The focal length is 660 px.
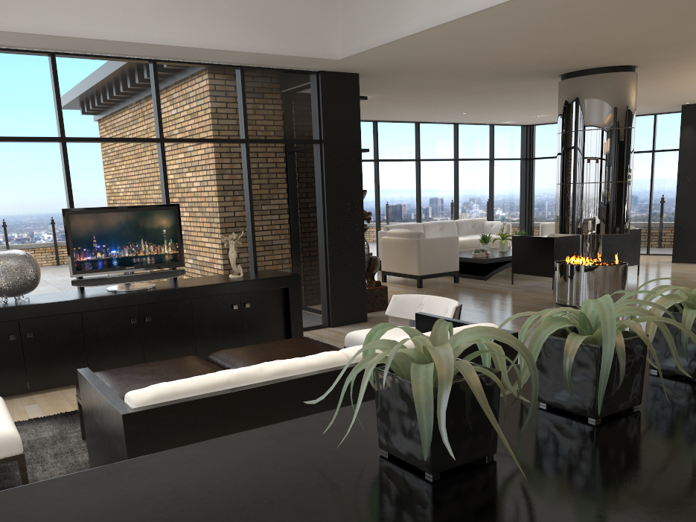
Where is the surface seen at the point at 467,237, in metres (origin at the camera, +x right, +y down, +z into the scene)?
(2.29, -0.44, 12.74)

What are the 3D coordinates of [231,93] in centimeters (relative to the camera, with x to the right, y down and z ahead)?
(-115, -163, 668)

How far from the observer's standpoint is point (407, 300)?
525cm

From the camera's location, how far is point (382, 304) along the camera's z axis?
8.31 m

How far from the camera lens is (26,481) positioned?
3155 millimetres

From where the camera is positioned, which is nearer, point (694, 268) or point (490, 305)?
point (490, 305)

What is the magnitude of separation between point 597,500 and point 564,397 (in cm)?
37

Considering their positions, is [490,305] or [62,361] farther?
[490,305]

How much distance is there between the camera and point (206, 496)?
0.95 meters

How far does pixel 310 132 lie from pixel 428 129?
6.34m

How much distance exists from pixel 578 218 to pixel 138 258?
5.00 meters

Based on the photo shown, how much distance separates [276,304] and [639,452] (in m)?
5.39

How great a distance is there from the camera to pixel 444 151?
13341 mm

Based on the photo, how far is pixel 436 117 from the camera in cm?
1218

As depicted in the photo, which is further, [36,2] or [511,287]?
[511,287]

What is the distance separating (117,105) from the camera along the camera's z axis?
6105 mm

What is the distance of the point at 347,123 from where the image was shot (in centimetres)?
730

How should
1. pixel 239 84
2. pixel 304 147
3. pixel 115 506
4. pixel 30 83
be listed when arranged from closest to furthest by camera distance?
pixel 115 506 → pixel 30 83 → pixel 239 84 → pixel 304 147

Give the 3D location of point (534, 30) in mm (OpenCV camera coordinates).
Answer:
(1531, -1884, 5619)

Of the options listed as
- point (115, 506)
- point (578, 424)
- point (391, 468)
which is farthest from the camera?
point (578, 424)

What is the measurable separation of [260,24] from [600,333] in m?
5.52

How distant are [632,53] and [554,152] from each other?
25.0 ft

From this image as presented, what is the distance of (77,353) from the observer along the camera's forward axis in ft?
17.5
